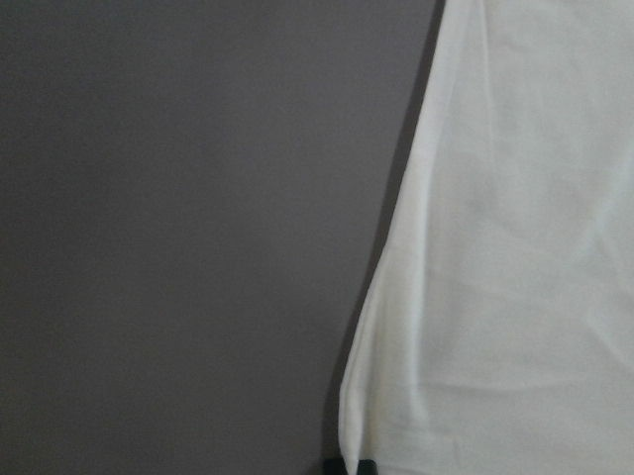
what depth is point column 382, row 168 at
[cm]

15.4 cm

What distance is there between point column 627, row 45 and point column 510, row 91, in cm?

4.4 cm

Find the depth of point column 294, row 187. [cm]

15.4 cm

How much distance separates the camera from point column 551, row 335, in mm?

153 mm

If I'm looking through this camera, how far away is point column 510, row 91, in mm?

154 mm

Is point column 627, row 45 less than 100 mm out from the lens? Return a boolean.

False

